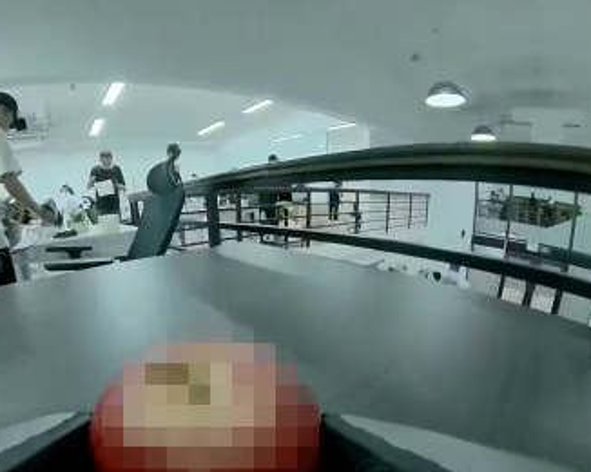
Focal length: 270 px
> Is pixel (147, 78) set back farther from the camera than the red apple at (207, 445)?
Yes.
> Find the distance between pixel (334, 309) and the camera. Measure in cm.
~43.0 cm.
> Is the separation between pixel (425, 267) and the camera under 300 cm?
No.
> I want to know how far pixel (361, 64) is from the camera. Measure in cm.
~432.4 cm.
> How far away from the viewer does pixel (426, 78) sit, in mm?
~4801 mm.
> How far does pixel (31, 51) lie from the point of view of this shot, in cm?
~153.3 cm.
